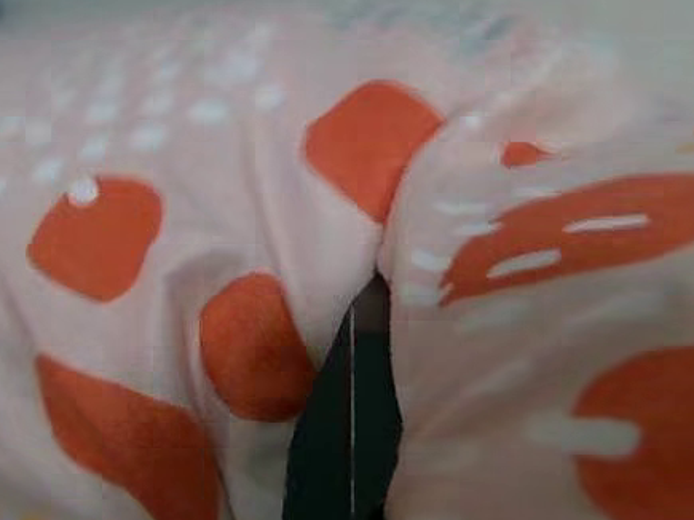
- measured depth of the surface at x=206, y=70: 11.9 cm
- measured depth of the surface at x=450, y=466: 6.6 cm
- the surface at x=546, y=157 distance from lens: 10.6 cm
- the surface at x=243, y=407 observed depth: 9.1 cm
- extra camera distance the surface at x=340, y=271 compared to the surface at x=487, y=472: 3.4 cm
